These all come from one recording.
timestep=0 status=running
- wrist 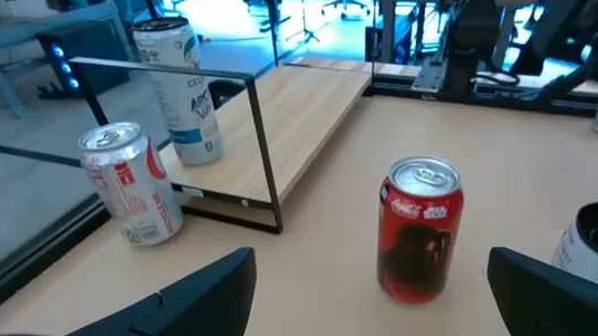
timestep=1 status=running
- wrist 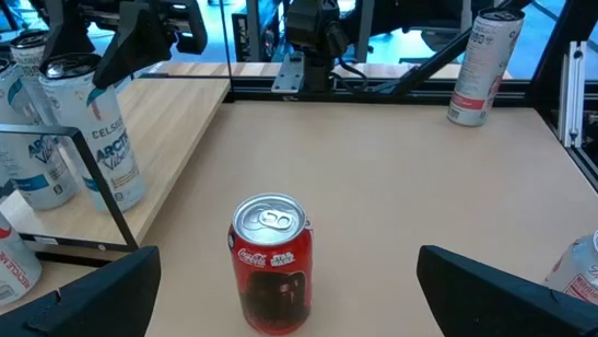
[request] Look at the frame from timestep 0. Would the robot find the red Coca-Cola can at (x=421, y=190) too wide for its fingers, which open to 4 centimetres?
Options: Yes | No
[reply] Yes
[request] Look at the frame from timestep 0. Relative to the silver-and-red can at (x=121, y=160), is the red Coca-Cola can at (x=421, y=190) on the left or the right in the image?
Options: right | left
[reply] right
